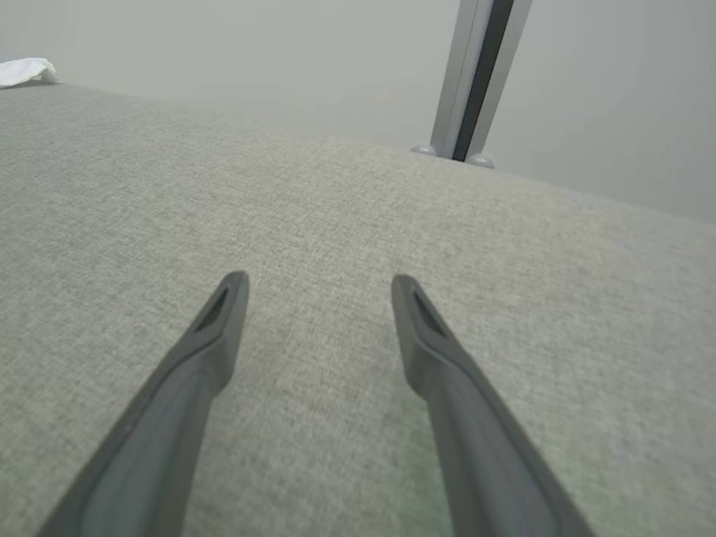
(1) In this picture, how far from the camera is the point at (219,227)?
A: 30.0 cm
B: 15.2 cm
Solution: B
(2) Which is closest to the camera between the point at (281,482) and the point at (240,179)?
A: the point at (281,482)
B: the point at (240,179)
Solution: A
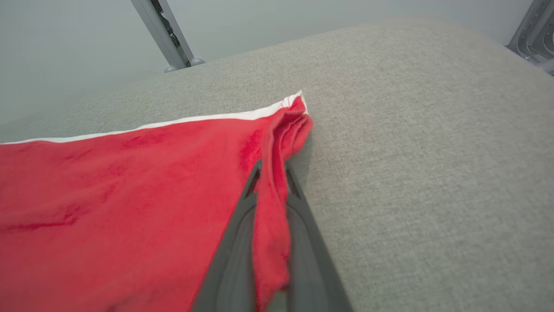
(3) In this picture, how far from the camera is the point at (302,172)?
A: 14.9 cm
B: 23.5 cm
Solution: A
(4) Which is closest to the camera between the point at (143,117) and the point at (464,278)?
A: the point at (464,278)
B: the point at (143,117)
Solution: A
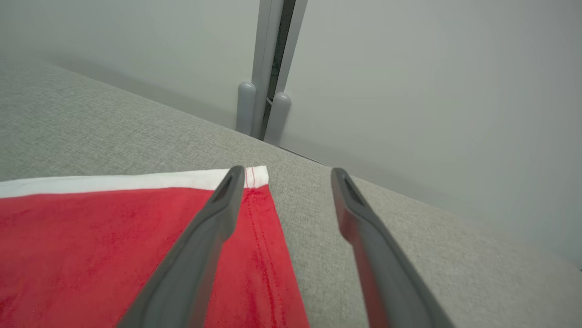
(5) In this picture, how far from the camera is the point at (480,304)?
A: 63.4 cm
B: 26.6 cm
C: 41.1 cm
D: 17.3 cm
Solution: D
(6) Which is closest to the camera between the point at (73,37) and the point at (165,166)?
A: the point at (73,37)
B: the point at (165,166)
Solution: B
